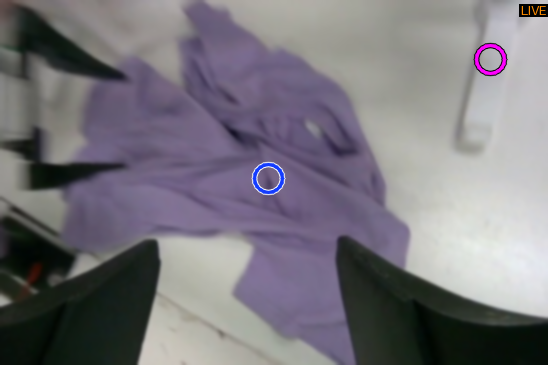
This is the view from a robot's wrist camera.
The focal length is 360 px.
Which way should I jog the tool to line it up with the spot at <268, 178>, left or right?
right
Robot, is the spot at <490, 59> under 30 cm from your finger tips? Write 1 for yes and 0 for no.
0
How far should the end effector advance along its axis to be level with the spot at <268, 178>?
approx. 22.7 cm
